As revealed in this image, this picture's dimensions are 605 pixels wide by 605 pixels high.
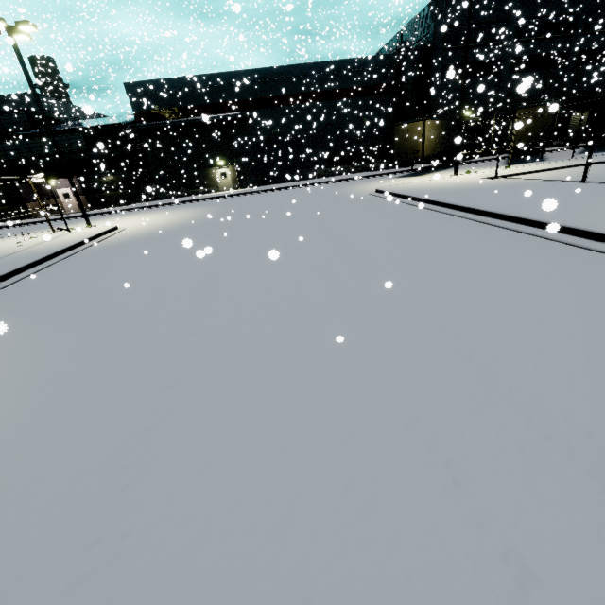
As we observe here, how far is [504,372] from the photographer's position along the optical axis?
335cm

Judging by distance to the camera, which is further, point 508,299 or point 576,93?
point 576,93

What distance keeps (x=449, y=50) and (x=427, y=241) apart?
36590 millimetres

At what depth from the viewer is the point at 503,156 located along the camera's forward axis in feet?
101

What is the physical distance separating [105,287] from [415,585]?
867 cm

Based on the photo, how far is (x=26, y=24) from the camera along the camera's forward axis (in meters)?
14.9

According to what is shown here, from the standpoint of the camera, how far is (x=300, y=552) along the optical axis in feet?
6.70

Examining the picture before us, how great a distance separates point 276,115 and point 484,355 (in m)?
35.8

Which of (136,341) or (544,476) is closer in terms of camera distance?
(544,476)

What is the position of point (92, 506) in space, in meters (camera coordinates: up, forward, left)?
(-1.69, 2.52, 1.75)

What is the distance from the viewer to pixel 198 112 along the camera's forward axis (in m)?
31.4

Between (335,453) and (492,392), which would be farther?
(492,392)

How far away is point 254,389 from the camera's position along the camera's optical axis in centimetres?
357

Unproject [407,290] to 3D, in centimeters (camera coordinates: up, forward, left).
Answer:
(22, 555, -194)

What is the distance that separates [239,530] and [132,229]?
1853 centimetres

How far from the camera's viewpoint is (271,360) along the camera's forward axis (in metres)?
4.06

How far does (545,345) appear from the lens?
3.67 m

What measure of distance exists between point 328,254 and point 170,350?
491 cm

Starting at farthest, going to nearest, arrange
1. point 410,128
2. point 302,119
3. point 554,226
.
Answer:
point 302,119
point 410,128
point 554,226

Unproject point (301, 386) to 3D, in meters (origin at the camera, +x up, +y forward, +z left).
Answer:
(-0.98, 3.54, 0.02)

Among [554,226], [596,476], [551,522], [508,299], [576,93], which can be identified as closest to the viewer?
[551,522]

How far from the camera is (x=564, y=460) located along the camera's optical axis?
238 centimetres

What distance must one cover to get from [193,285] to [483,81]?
42.4m
